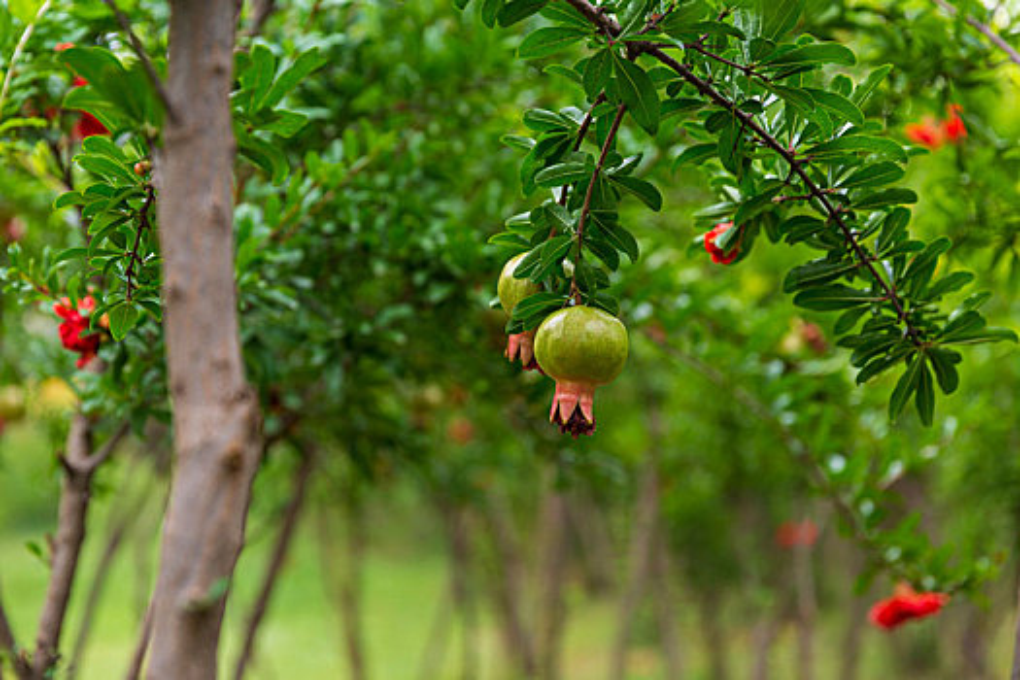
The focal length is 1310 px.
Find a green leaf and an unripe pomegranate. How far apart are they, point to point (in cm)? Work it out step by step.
Green leaf: pixel (859, 146), depth ≈ 68.0 cm
Unripe pomegranate: pixel (579, 362), depth ≈ 62.8 cm
Difference across the image ≈ 18.5 cm
Depth difference = 68.0 − 62.8 = 5.2 cm
Straight-line distance = √(difference across the image² + depth difference²) = √(18.5² + 5.2²) = 19.2 cm
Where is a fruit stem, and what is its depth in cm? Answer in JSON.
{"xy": [589, 195], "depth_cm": 64.1}
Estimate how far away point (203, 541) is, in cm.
53.7
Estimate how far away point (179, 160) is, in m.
0.551
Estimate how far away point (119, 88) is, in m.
0.576
